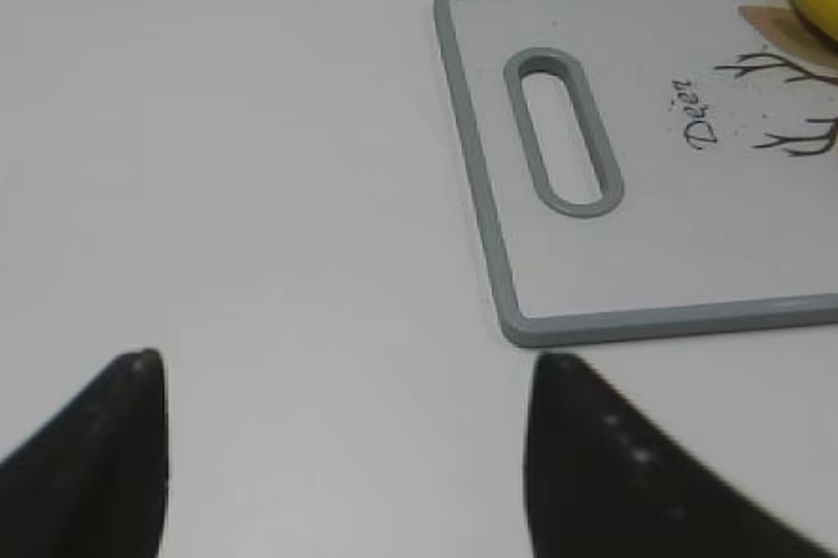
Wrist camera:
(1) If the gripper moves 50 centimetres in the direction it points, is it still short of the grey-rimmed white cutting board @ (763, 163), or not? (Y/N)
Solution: N
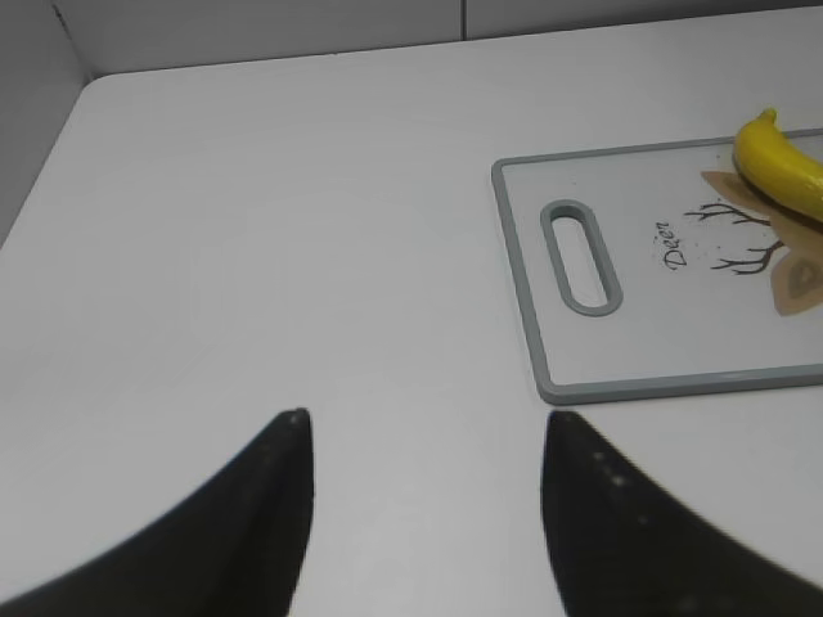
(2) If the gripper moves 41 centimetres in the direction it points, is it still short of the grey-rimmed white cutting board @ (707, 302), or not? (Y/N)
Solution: N
